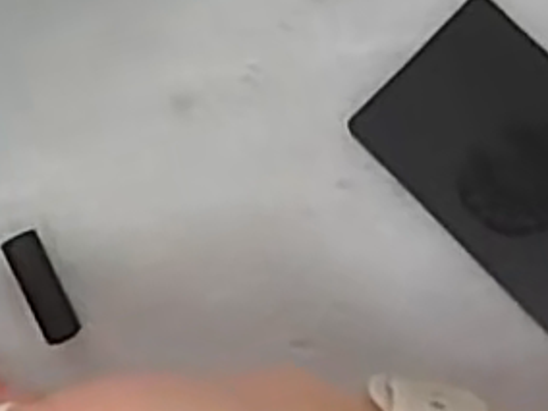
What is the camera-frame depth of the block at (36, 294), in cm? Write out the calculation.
Opposite edges: (16, 234), (68, 340)
Real size across the view ~ 3.2 cm
Size in pixels = sqrt((68 - 16)**2 + (340 - 234)**2) = 118 px
Focal length ~ 1170 px
Depth = focal length * real size / size in pixels = 1170 * 3.2 / 118 = 31.7 cm
